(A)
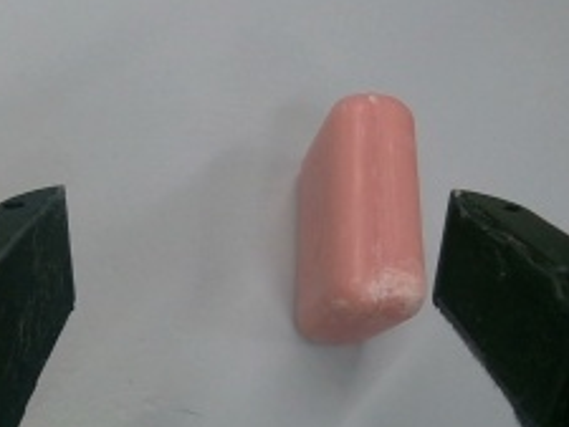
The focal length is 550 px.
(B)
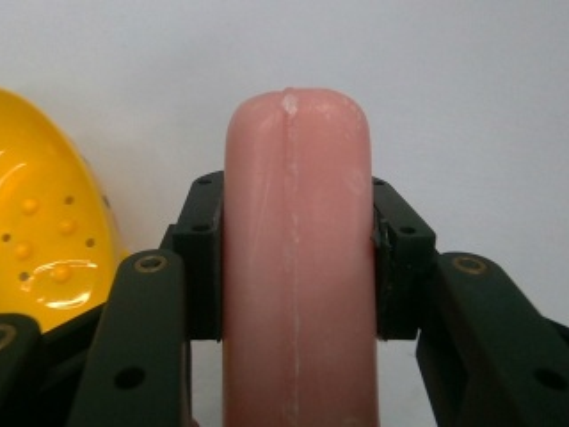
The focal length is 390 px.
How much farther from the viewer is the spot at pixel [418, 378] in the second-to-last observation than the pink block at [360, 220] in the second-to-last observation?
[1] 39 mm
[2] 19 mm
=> 1
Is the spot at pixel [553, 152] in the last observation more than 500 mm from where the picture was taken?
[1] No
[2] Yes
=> 1
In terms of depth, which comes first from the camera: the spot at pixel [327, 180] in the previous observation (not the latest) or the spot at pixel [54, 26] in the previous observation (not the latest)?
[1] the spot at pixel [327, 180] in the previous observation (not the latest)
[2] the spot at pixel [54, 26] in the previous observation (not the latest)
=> 1
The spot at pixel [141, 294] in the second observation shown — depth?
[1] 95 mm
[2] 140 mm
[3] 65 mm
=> 3
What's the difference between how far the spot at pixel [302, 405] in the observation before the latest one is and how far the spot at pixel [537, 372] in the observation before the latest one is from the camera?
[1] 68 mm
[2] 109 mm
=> 2
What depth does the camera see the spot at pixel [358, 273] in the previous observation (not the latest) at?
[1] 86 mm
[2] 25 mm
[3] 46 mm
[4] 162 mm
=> 4
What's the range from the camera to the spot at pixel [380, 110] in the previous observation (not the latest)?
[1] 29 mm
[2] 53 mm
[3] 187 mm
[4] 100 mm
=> 3
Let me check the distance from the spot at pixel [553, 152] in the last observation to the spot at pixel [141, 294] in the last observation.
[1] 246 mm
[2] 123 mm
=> 1
